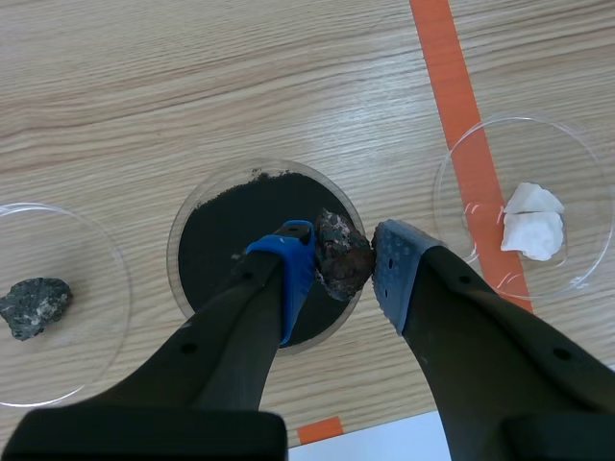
width across the dark reddish-brown mineral @ <343, 254> - 22 millimeters
the dark reddish-brown mineral @ <343, 254> length - 33 millimeters
farther item, the grey rock @ <35, 305> vs the dark reddish-brown mineral @ <343, 254> - The grey rock
